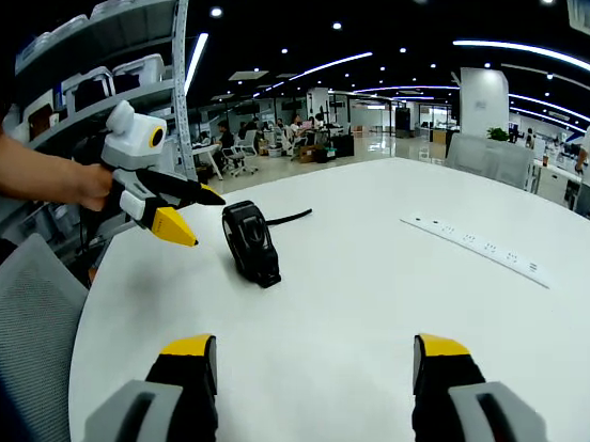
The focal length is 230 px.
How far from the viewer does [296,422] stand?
0.114 meters

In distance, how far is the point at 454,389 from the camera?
65 mm

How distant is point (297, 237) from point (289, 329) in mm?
181

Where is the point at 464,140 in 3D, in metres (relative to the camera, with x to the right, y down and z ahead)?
(0.827, -0.420, 0.840)

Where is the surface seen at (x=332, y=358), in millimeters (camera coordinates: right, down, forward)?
(30, 116, 164)

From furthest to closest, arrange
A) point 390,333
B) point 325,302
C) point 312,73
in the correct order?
point 312,73 > point 325,302 > point 390,333

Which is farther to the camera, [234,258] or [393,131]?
[393,131]

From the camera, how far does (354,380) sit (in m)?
0.140

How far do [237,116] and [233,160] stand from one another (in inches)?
75.68

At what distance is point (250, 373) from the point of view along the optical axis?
0.157m

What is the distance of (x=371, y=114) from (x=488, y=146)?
16.841ft

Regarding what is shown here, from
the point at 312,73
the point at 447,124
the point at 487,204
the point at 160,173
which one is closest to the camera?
the point at 160,173

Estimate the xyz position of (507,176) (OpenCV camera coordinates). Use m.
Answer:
(0.896, -0.210, 0.633)

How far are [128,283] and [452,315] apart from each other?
1.461ft

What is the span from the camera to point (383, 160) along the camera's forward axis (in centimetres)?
90.0

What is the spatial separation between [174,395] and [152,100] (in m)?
1.335

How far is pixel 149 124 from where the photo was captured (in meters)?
0.205

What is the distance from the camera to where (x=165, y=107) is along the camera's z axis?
1.245 m

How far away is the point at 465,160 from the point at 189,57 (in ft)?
13.714

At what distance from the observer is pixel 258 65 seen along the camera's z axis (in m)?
4.435

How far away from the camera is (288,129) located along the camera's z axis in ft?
16.718

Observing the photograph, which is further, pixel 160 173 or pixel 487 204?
pixel 487 204

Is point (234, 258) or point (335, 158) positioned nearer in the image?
point (234, 258)
